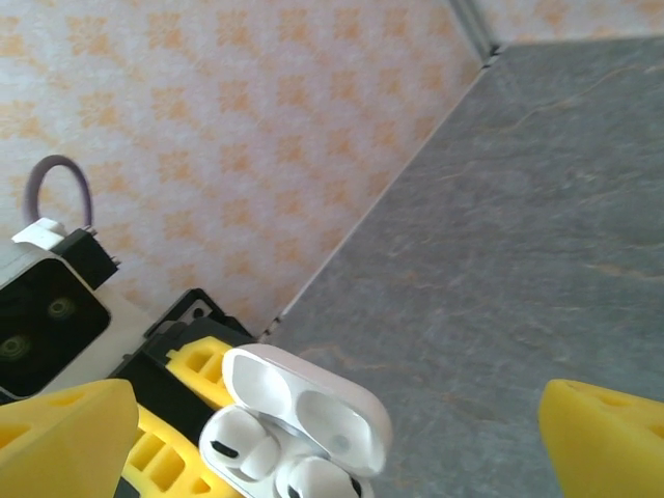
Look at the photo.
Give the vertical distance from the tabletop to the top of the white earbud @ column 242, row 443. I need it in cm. 33.4
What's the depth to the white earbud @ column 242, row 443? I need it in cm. 11.6
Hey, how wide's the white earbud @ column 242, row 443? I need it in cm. 2.0
